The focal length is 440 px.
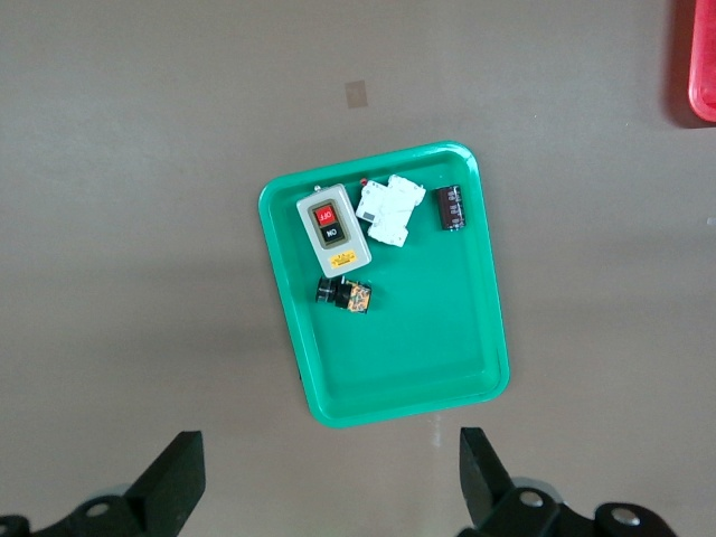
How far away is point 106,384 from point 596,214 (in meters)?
0.688

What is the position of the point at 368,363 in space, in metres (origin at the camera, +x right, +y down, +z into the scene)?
(0.009, 0.120, 0.581)

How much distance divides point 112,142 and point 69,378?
0.329m

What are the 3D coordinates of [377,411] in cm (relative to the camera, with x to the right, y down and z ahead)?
(2.1, 18.3, 57.4)

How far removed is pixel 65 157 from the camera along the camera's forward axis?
533mm

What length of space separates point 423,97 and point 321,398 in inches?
15.75

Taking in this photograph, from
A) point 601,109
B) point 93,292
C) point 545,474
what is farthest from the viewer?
point 545,474

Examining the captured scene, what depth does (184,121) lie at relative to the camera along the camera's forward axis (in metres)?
0.522

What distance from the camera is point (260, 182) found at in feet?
1.757

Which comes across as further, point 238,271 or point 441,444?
point 441,444

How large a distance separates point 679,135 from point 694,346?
0.274 metres

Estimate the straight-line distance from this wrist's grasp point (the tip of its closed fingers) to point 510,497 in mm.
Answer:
75

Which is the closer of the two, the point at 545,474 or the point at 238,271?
the point at 238,271

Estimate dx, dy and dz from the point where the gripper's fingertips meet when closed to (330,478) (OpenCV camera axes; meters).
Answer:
(-0.034, 0.233, 0.457)

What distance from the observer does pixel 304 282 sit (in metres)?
0.556

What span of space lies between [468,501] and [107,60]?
59.6 cm

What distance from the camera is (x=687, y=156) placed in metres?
0.521

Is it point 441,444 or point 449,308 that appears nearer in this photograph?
point 449,308

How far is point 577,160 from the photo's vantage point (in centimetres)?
52.4

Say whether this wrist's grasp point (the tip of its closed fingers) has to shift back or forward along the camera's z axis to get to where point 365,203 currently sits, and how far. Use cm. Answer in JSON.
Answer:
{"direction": "forward", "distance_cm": 33.9}

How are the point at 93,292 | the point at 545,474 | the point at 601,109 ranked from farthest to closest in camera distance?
1. the point at 545,474
2. the point at 93,292
3. the point at 601,109

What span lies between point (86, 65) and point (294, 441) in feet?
1.791

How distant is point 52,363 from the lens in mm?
591

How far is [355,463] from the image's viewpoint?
0.615m

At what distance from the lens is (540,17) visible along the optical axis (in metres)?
0.492

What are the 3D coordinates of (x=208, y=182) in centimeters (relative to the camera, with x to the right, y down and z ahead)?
(-19.0, -11.2, 53.7)

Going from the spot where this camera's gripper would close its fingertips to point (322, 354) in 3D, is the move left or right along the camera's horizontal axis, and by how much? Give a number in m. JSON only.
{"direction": "left", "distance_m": 0.041}
